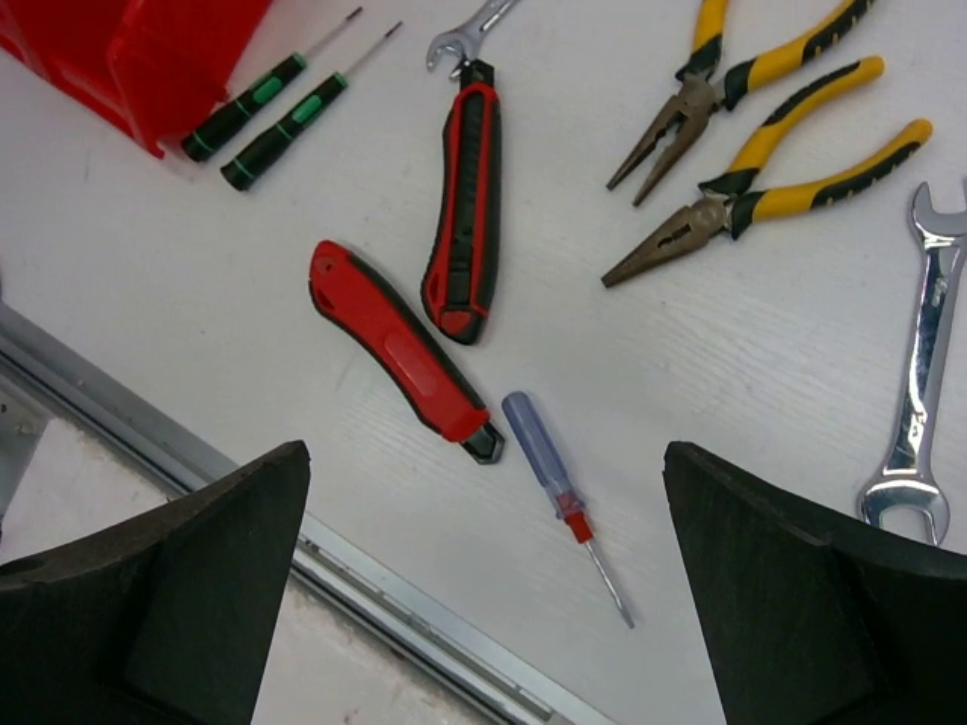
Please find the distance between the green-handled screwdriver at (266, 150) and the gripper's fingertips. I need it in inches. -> approximately 12.0 inches
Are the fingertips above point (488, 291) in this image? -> no
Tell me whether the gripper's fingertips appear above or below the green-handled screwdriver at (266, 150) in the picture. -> below
